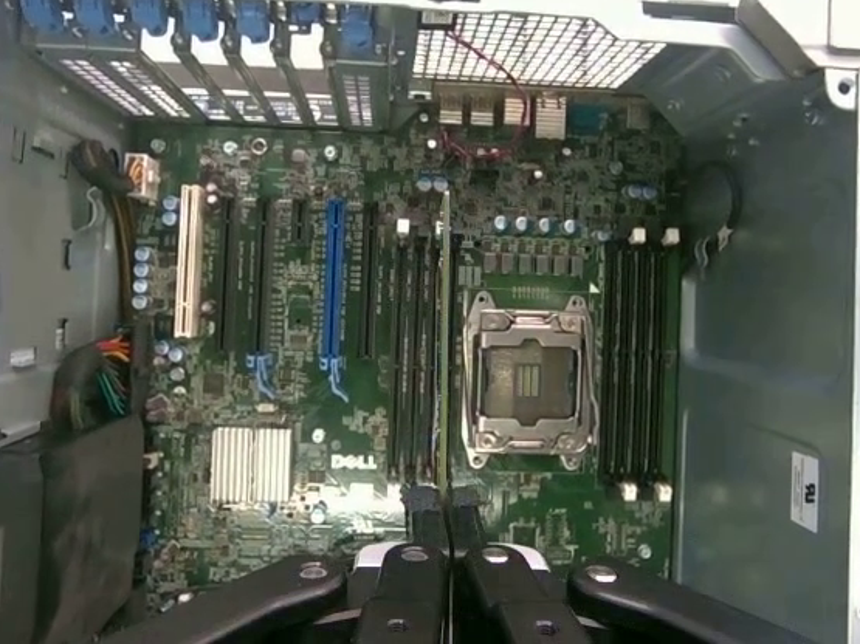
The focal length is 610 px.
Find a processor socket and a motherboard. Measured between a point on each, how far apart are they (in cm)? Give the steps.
Processor socket: pixel (530, 404), depth ~ 35.7 cm
Motherboard: pixel (400, 310), depth ~ 35.7 cm
Gap in the image plane ~ 9.4 cm
Depth gap = 35.7 - 35.7 = 0.0 cm
Total distance = sqrt(gap in the image plane**2 + depth gap**2) = sqrt(9.4**2 + 0.0**2) = 9.4 cm
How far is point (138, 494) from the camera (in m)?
0.320
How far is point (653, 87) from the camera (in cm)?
31.0
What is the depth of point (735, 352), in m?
0.314
